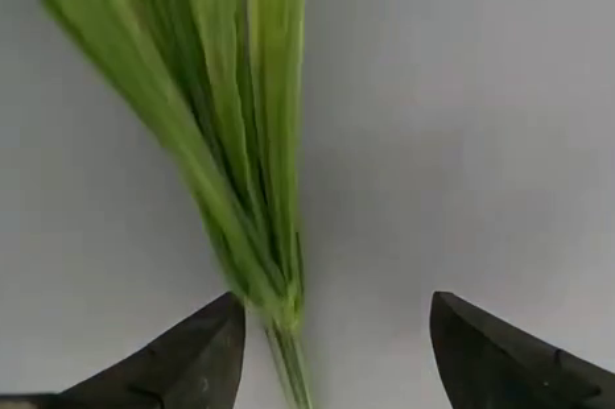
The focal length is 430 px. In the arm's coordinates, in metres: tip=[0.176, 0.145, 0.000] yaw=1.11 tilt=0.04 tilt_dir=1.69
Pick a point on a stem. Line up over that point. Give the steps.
Stem: pixel (284, 337)
Spot straight below the gripper: (342, 310)
Error right in the image ≈ -0.015 m
Error up in the image ≈ -0.008 m
Image right, in the arm's axes = (cos(yaw), sin(yaw)) = (cos(1.11), sin(1.11)) = (0.445, 0.896)
Image up, in the arm's axes = (-sin(yaw), cos(yaw)) = (-0.896, 0.445)
Move = error right × image right + error up × image up = -0.015 × (0.445, 0.896) + (-0.008) × (-0.896, 0.445) = (0.000, -0.017) m
New position = tip + move = (0.176, 0.145) + (0.000, -0.017) = (0.176, 0.128) m
Length of the move = √(0.000² + (-0.017)²) = 0.017 m
Already lined up (within 0.02 m)? 0.017 < 0.02, so yes
